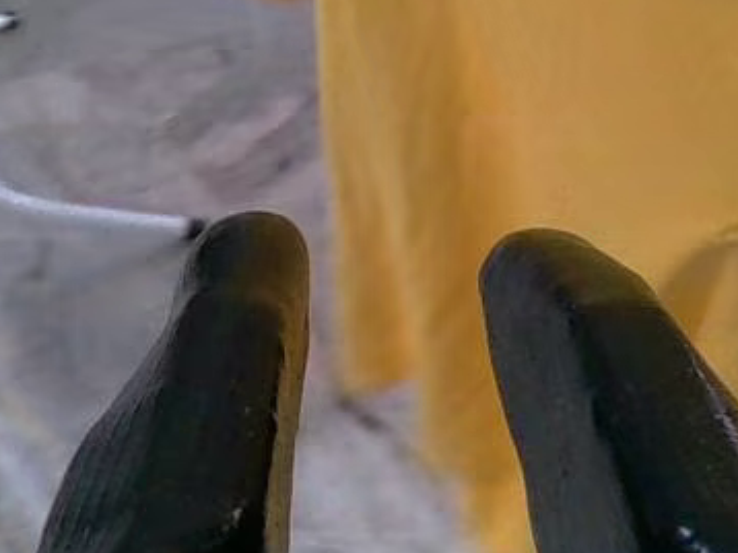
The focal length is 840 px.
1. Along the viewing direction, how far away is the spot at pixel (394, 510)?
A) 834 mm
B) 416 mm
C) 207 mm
A)
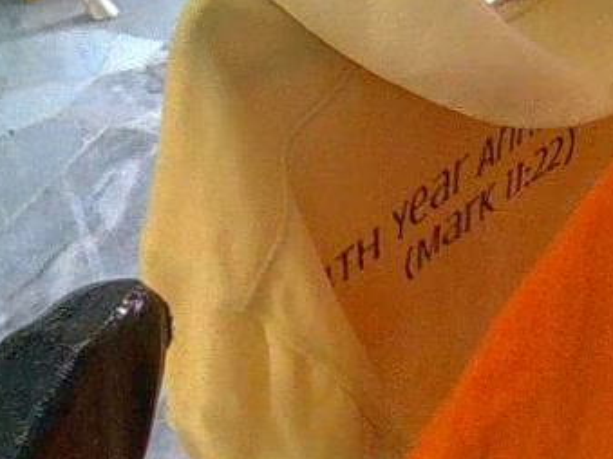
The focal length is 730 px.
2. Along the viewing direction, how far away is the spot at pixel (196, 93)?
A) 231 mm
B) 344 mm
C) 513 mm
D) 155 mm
A)
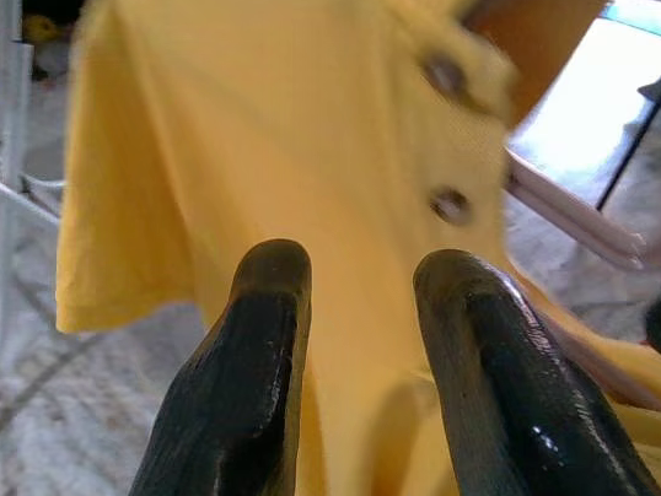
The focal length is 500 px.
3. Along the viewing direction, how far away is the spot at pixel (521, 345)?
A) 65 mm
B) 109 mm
A)
